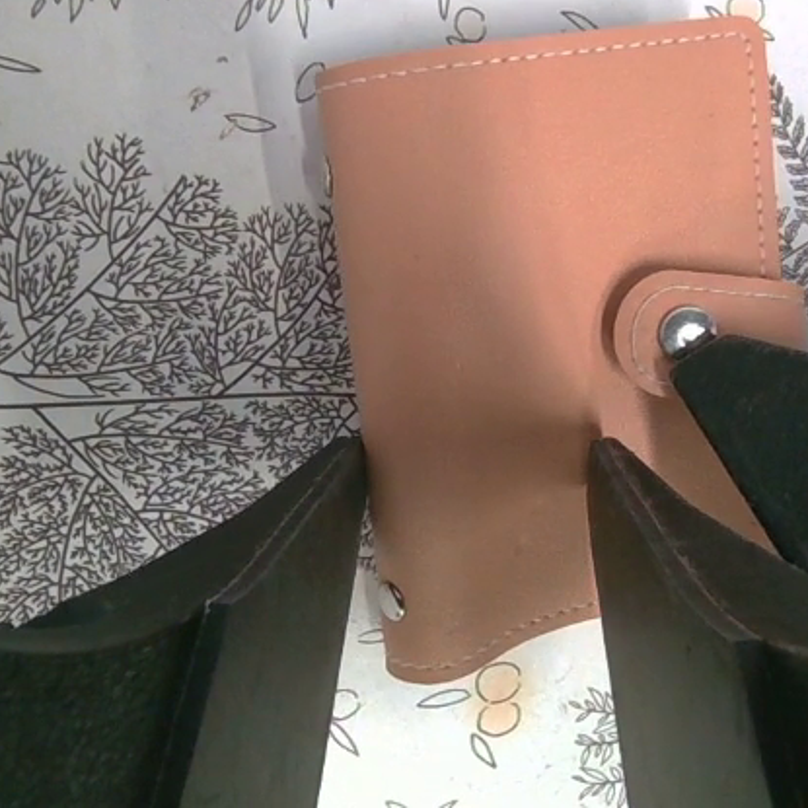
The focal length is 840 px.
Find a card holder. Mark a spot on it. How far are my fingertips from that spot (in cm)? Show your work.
Where the fingertips would meet: at (478, 455), depth ≈ 14.9 cm
Card holder: at (551, 164), depth ≈ 13.5 cm
Forward = object depth - fingertip depth = 13.5 - 14.9 = -1.4 cm
Right of the fingertips ≈ 1.2 cm
Down from the fingertips ≈ -4.8 cm
Total distance = sqrt(forward^2 + right^2 + down^2) = sqrt((-1.4)^2 + 1.2^2 + (-4.8)^2) = 5.1 cm
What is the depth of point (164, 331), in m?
0.142
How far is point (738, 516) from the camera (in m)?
0.156
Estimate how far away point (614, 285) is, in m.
0.142
